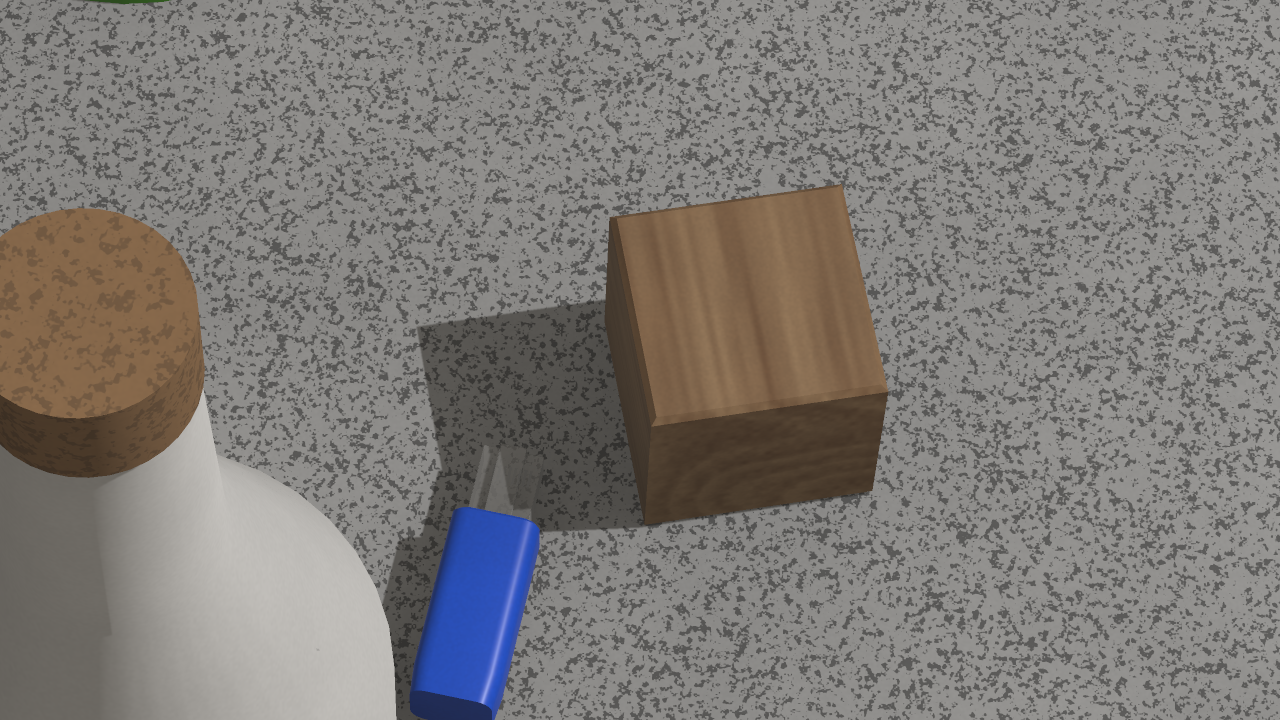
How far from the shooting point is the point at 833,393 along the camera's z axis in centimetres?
91.6

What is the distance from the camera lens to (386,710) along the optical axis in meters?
0.729

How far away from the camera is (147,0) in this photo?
3.282ft

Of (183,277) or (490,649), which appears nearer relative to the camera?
(183,277)

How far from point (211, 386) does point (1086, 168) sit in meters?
0.179

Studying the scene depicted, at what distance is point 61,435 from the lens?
627 millimetres

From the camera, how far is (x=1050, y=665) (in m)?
0.940

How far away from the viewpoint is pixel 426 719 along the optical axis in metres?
0.931

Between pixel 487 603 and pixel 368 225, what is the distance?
0.092 m

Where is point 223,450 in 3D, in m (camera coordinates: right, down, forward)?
(-0.080, 0.017, 0.956)

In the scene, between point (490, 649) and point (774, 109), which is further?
point (774, 109)

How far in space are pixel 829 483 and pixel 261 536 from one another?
0.266m

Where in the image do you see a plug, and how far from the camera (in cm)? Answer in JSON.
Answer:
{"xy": [480, 592], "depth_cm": 92.8}

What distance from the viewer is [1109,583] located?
94.8 centimetres

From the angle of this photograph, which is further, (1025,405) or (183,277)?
(1025,405)

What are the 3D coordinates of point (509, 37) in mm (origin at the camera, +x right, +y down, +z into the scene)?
(-26, -65, 1000)

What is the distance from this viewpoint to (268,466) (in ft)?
3.132

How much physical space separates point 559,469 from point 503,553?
0.099 feet
